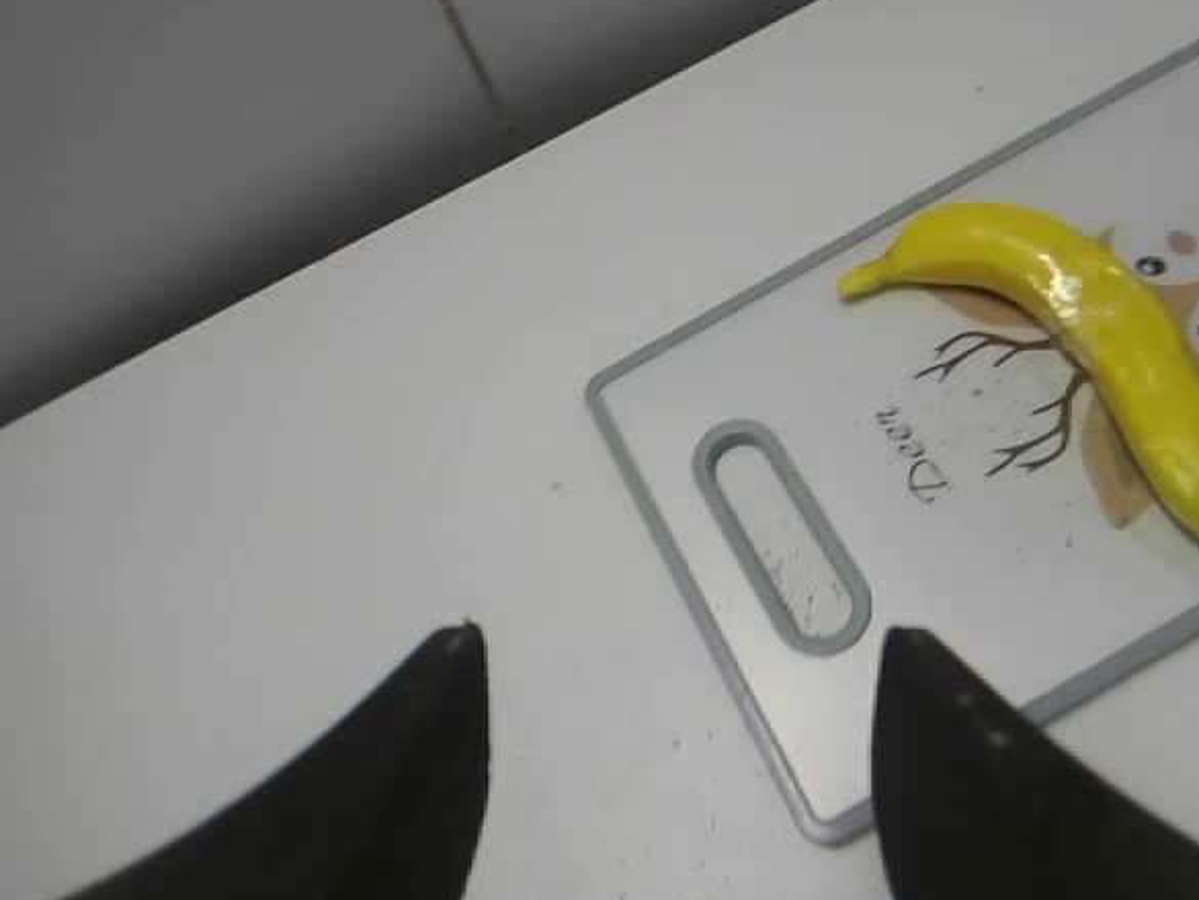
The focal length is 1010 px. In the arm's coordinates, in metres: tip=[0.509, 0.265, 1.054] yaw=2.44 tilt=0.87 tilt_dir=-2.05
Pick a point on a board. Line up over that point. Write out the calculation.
Board: at (820, 365)
Going straight down, the gripper lands at: (869, 882)
Offset right in the picture: about -0.002 m
Offset up in the picture: about 0.216 m
Picture right, in the arm's axes = (cos(yaw), sin(yaw)) = (cos(2.44), sin(2.44)) = (-0.764, 0.645)
Picture up, in the arm's axes = (-sin(yaw), cos(yaw)) = (-0.645, -0.764)
Move = offset right * picture right + offset up * picture up = -0.002 * (-0.764, 0.645) + 0.216 * (-0.645, -0.764) = (-0.138, -0.166) m
New position = tip + move = (0.509, 0.265) + (-0.138, -0.166) = (0.371, 0.099) m
Length of the move = sqrt((-0.138)^2 + (-0.166)^2) = 0.216 m
Lined up already (within 0.02 m)? 0.216 >= 0.02, so no
